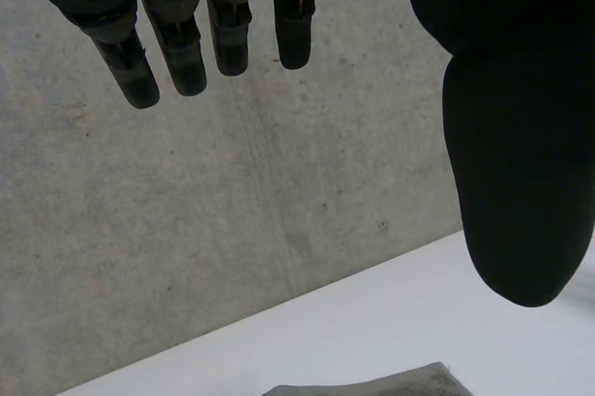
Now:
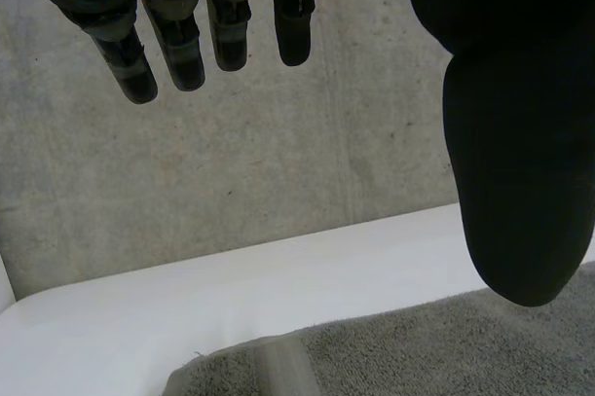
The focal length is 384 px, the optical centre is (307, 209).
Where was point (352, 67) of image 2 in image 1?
[276, 148]
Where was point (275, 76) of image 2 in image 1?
[200, 168]
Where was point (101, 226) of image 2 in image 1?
[35, 347]
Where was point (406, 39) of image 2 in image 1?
[326, 113]
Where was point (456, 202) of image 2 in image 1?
[394, 257]
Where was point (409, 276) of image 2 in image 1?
[348, 377]
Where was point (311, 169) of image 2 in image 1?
[249, 252]
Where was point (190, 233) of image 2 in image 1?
[133, 335]
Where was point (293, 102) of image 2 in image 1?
[222, 191]
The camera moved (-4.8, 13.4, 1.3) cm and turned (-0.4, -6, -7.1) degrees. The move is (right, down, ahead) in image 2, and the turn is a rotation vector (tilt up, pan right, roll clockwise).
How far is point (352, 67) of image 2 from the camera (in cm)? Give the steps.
Match in image 1: (276, 148)
Lens distortion: small
Corrected for the turn = (276, 148) rotated by (0.4, 6, 7.1) degrees = (324, 144)
Parallax in y = 144 - 67 = 77 px
Pixels from centre = 144 - 209 = -65 px
Depth = (focal length * move down - pixels from centre * move ahead) / parallax = (384 * 13.4 - (-65) * 1.3) / 77 = (5145.6 - (-84.5)) / 77 = 5230.1 / 77 = 67.9 cm
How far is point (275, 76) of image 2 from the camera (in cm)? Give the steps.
Match in image 1: (200, 168)
Lens distortion: small
Corrected for the turn = (200, 168) rotated by (0.4, 6, 7.1) degrees = (248, 156)
Parallax in y = 156 - 76 = 80 px
Pixels from centre = 156 - 209 = -53 px
Depth = (focal length * move down - pixels from centre * move ahead) / parallax = (384 * 13.4 - (-53) * 1.3) / 80 = (5145.6 - (-68.9)) / 80 = 5214.5 / 80 = 65.2 cm
